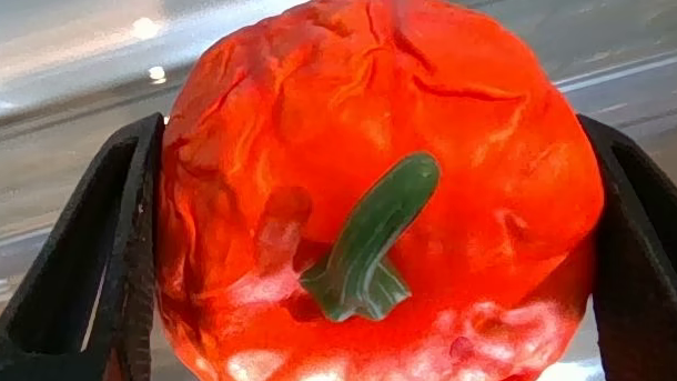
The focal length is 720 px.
Need depth of the spot at (27,12) from the camera. Report lengths in metres. Tell me briefly.
Its depth is about 0.353 m.

Distance between the spot at (606,48) and the spot at (584,2) please
Report lengths in metres. Tell me briefly.
The distance is about 0.028 m.

Can you tell how far the spot at (545,38) is from the camera? Report lengths in metres. Tell me briefly.
It's roughly 0.391 m from the lens.

Need depth of the spot at (117,8) from the camera. Report lengths in metres. Tell me briefly.
I'd say 0.358 m.

what is distance of the spot at (41,192) to the camera
Report lengths in metres. Tell me briefly.
Estimated at 0.395 m.

Let me know the depth of the spot at (1,171). Report lengths in metres. Tell me briefly.
It's roughly 0.397 m from the lens.

What's the distance from my viewpoint to the spot at (584,2)? Report lengths in metres. Tell me briefly.
About 0.394 m.

